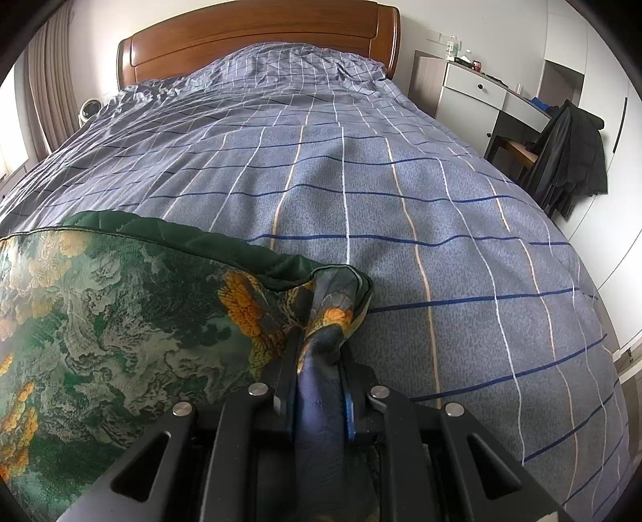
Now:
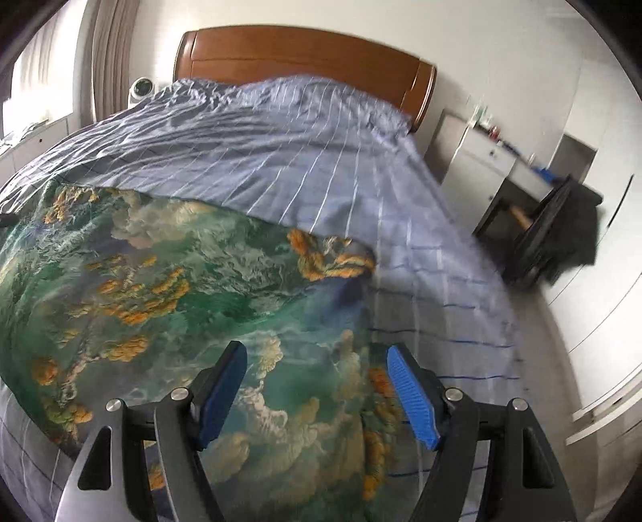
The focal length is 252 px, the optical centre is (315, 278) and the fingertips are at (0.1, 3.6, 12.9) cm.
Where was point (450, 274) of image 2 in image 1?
[526, 237]
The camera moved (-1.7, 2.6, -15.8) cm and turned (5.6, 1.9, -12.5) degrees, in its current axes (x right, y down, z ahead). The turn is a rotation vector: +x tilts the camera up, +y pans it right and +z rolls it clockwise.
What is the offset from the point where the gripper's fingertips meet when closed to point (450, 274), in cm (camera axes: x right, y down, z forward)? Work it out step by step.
Same point in image 1: (526, 237)
Lens distortion: too large to triangulate
Estimated depth: about 31.7 cm
Right of the camera: about 18.9 cm
Down from the camera: about -0.7 cm
Offset = (right, down, depth) - fingertips = (18.9, -0.7, 31.7) - (0.1, 3.6, 12.9) = (18.8, -4.3, 18.8) cm
Between the fingers? no
